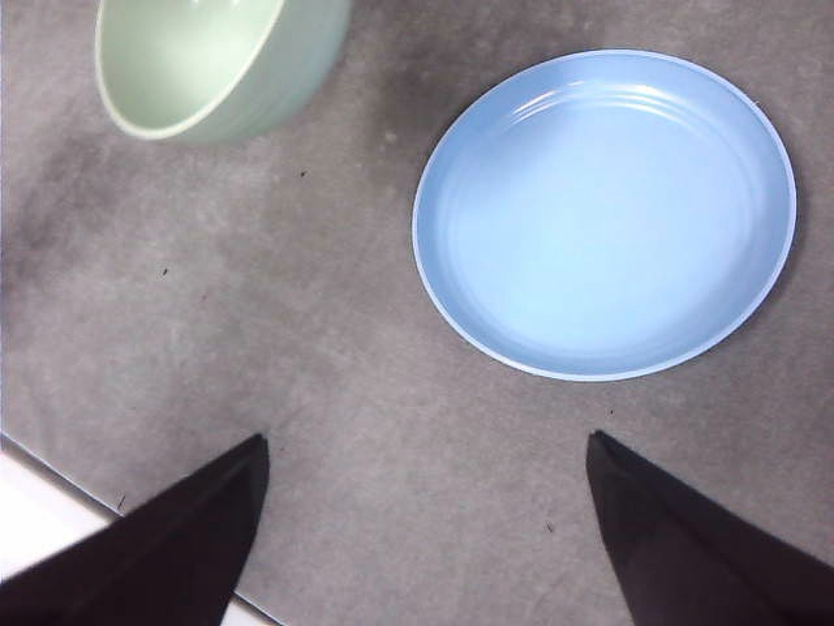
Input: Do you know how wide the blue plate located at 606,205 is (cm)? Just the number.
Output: 19.9
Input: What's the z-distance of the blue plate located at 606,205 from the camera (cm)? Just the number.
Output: 34.1
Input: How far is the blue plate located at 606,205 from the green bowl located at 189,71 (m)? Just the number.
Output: 0.239
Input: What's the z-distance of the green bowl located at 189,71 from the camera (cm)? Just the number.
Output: 31.0
